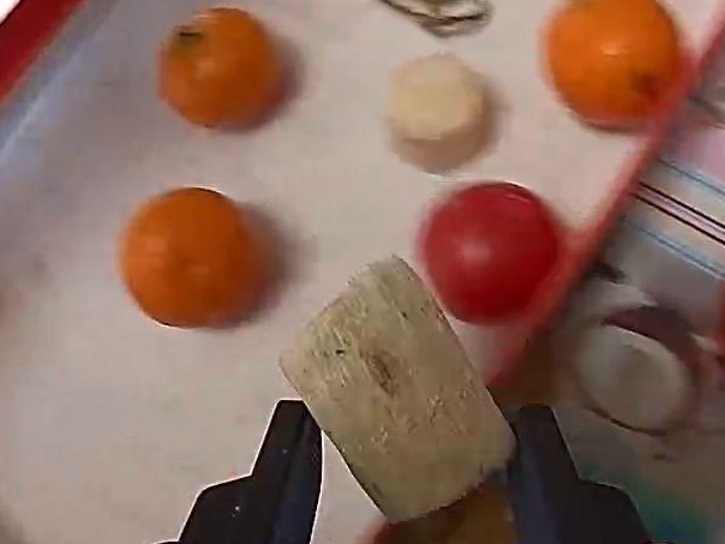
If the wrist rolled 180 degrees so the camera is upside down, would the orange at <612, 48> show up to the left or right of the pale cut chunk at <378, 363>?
Left
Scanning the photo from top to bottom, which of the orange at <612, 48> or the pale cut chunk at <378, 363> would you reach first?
The orange
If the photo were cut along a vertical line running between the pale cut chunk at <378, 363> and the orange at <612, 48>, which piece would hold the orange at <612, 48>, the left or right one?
Right
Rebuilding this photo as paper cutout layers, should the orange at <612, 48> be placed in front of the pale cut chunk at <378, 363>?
No
